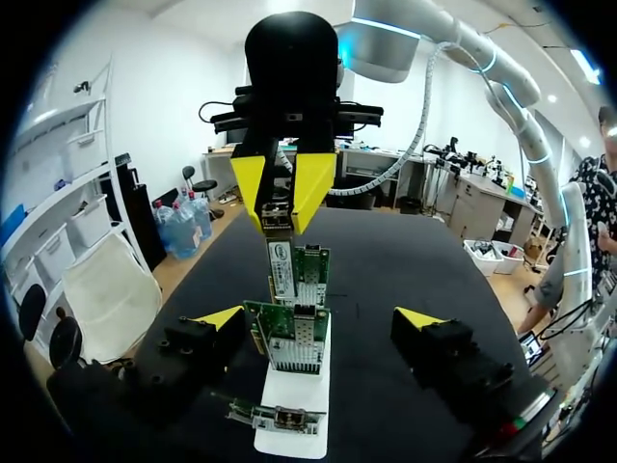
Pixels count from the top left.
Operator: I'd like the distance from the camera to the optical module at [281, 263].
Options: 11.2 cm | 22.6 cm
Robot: 11.2 cm
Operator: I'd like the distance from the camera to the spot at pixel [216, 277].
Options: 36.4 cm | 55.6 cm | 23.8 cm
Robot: 36.4 cm
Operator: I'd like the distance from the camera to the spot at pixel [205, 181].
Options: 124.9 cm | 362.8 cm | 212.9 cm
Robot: 212.9 cm
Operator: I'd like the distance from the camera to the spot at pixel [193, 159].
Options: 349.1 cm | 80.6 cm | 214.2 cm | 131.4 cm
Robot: 214.2 cm
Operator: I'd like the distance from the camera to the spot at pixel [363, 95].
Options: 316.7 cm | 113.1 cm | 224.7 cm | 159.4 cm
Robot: 224.7 cm
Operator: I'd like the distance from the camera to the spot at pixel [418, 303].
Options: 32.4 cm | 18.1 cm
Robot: 32.4 cm
